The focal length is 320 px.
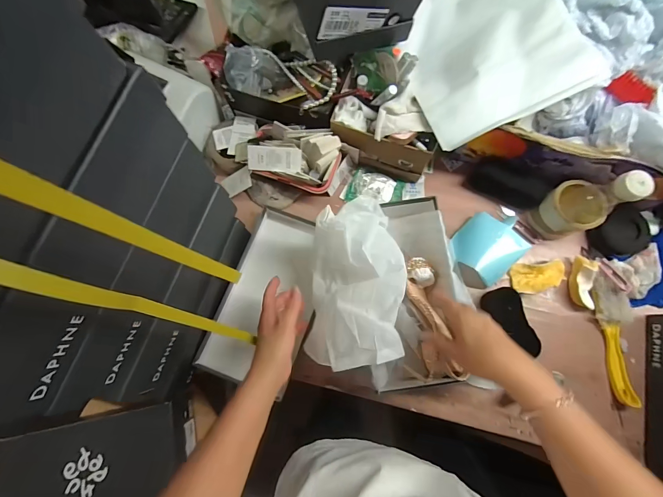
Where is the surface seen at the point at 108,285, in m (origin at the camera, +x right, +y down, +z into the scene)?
(-0.215, 0.036, 0.308)

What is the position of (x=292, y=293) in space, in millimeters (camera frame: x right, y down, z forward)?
(-53, 62, 436)

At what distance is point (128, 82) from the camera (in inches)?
10.02

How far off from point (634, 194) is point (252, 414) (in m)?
0.571

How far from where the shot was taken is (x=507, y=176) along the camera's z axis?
59.1cm

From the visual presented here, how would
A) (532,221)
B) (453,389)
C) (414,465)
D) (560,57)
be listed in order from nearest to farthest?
(414,465) < (560,57) < (453,389) < (532,221)

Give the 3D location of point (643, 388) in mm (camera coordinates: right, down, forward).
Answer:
(532, 238, 544)

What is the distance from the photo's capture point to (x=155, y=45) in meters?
0.633

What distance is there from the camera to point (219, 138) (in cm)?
61.6

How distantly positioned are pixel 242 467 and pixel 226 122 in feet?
1.927

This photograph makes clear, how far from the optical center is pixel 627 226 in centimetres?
57.3

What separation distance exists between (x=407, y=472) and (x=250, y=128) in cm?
59.7

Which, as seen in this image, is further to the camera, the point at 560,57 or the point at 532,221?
the point at 532,221

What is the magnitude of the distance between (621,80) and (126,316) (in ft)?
2.653

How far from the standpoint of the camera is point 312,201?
627mm

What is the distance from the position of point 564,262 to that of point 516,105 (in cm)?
32.5

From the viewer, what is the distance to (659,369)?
0.532m

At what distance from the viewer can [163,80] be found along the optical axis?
0.518m

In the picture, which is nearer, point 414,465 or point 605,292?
point 414,465

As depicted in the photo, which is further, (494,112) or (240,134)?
(240,134)

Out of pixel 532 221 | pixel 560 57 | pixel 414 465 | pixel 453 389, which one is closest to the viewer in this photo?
pixel 414 465

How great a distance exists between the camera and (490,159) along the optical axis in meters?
0.596

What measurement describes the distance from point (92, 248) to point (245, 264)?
1.100 feet
